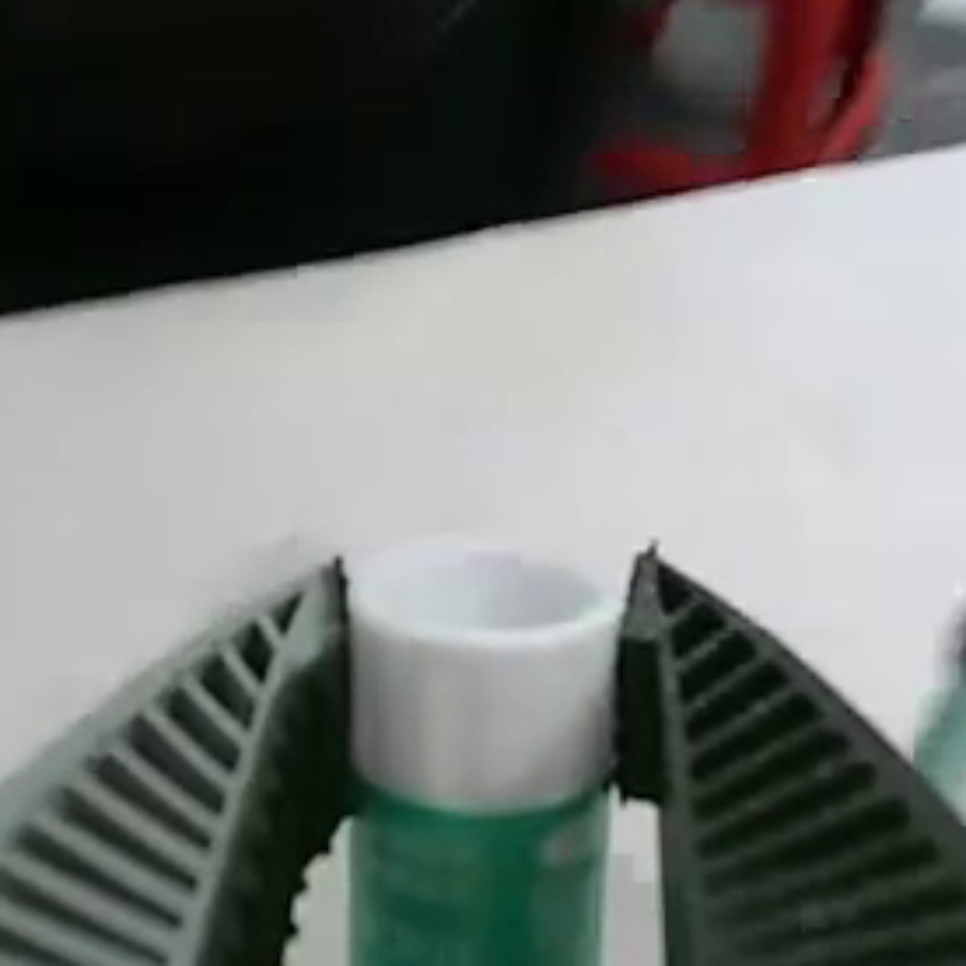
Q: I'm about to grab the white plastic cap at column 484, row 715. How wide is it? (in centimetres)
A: about 2.0 cm
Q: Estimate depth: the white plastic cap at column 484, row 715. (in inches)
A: about 4.6 in
